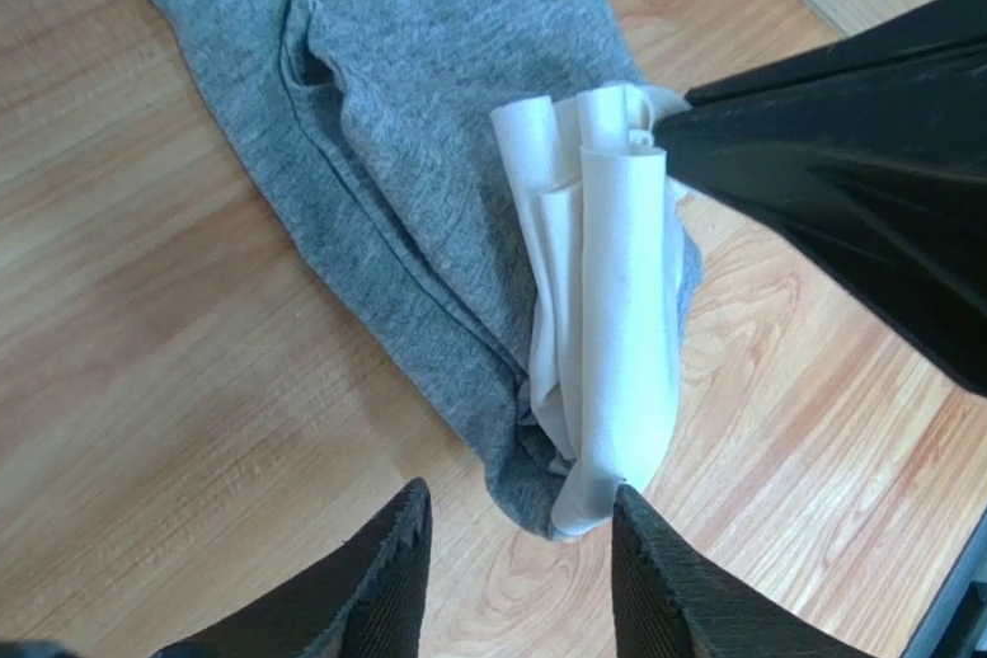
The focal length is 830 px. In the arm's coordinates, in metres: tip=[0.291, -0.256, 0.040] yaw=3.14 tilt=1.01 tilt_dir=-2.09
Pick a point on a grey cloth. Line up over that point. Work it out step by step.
Grey cloth: at (362, 41)
Going straight down, the gripper lands at: (423, 485)
Error right in the picture ≈ -0.020 m
Error up in the picture ≈ 0.085 m
Picture right, in the arm's axes = (cos(yaw), sin(yaw)) = (cos(3.14), sin(3.14)) = (-1.000, 0.002)
Picture up, in the arm's axes = (-sin(yaw), cos(yaw)) = (-0.002, -1.000)
Move = error right * picture right + error up * picture up = -0.020 * (-1.000, 0.002) + 0.085 * (-0.002, -1.000) = (0.020, -0.085) m
New position = tip + move = (0.291, -0.256) + (0.020, -0.085) = (0.311, -0.341) m
Length of the move = sqrt(0.020^2 + (-0.085)^2) = 0.087 m
Lined up already (within 0.02 m)? 0.087 >= 0.02, so no
